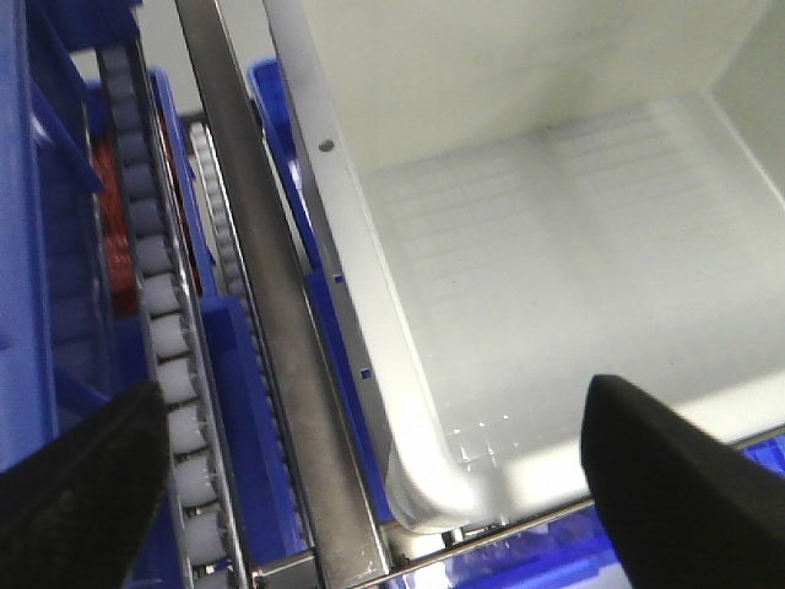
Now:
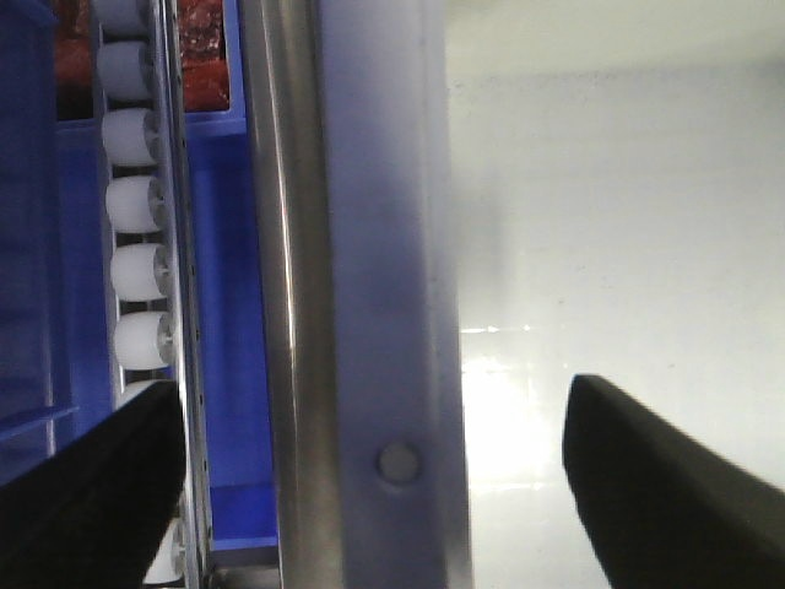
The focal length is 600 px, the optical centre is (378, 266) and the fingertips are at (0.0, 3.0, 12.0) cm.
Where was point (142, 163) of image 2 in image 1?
[171, 309]
